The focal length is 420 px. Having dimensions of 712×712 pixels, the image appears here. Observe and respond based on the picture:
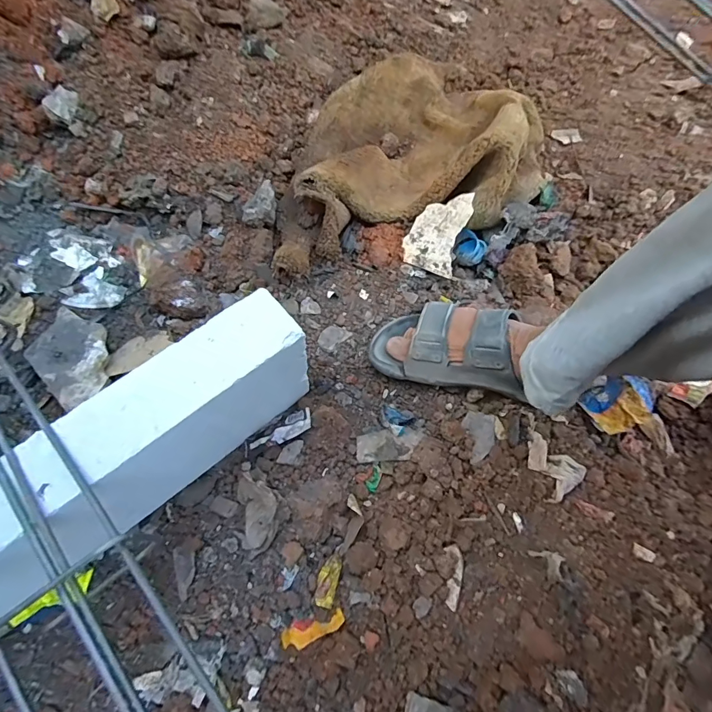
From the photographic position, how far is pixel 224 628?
49.3 cm

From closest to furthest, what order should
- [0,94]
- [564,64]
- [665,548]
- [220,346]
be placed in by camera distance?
[220,346] → [665,548] → [0,94] → [564,64]

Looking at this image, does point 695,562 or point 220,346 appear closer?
point 220,346

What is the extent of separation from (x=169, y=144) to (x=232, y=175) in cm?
14.6

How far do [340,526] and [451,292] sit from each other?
40.5cm

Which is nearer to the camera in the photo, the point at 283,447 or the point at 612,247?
the point at 283,447

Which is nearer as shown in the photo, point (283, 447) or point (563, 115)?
point (283, 447)

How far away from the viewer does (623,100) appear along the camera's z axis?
921mm

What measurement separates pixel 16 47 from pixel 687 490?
1.404 m

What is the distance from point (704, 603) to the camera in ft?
1.670

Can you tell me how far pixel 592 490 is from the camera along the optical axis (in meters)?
0.554

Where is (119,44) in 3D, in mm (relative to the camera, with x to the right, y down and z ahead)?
(-482, -636, 860)

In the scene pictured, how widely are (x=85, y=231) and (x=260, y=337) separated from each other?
21.73 inches

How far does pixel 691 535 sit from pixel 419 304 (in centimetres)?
47.7

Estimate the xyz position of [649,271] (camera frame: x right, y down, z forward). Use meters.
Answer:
(0.207, -0.060, 0.298)

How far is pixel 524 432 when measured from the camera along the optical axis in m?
0.596

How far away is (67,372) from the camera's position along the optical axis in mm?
624

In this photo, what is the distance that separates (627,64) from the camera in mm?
962

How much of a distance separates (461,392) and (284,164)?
0.522m

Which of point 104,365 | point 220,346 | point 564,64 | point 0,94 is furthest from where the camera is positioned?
point 564,64

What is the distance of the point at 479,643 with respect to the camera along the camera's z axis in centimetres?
47.5

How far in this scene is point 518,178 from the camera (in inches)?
29.54

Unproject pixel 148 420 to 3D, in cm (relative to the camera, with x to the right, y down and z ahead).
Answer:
(-19.7, 6.2, 40.2)
